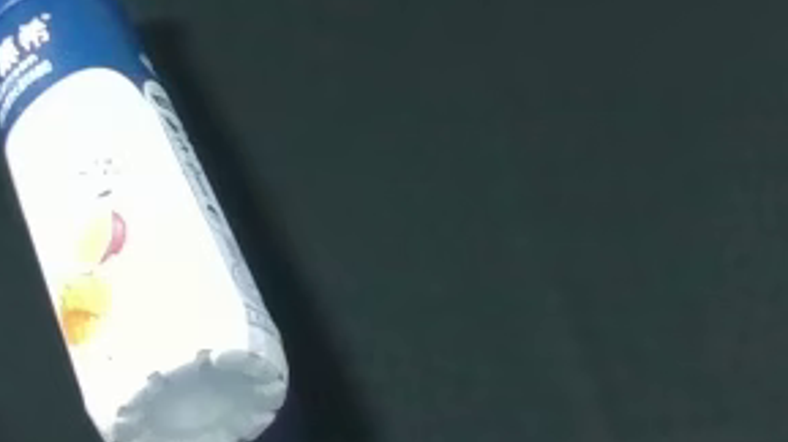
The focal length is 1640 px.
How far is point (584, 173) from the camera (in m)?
0.487
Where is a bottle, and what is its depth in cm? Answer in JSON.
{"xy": [164, 320], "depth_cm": 39.5}
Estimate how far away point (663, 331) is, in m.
0.445
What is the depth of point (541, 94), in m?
0.511
